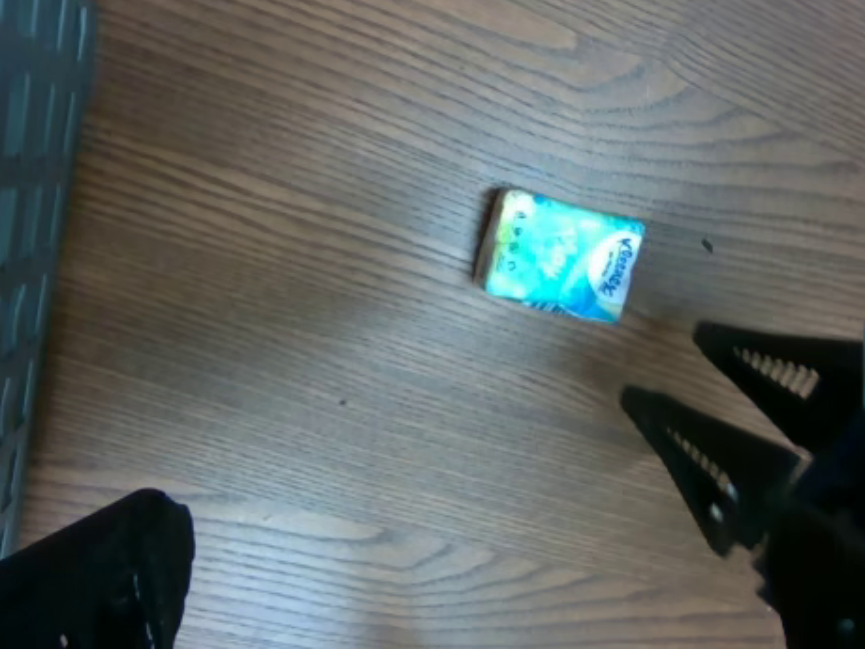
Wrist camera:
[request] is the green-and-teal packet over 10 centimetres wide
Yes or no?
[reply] no
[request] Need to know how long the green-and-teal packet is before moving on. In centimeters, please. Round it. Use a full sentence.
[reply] Based on the photo, the length of the green-and-teal packet is estimated at 8 centimetres.
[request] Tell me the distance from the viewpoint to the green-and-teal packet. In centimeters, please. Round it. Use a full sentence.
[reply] In camera coordinates, the green-and-teal packet has a depth of 30 centimetres.
